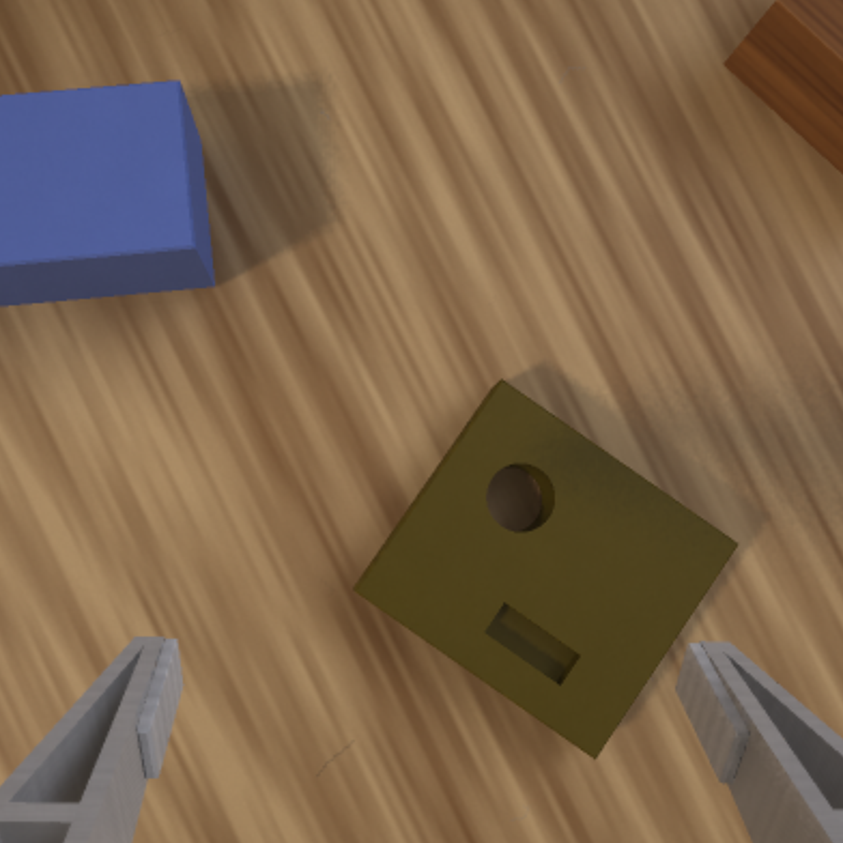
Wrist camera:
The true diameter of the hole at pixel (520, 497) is 0.6 inches.
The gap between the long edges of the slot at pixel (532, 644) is 0.3 inches.
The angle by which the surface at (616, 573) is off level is 0°.
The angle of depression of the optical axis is 80°.
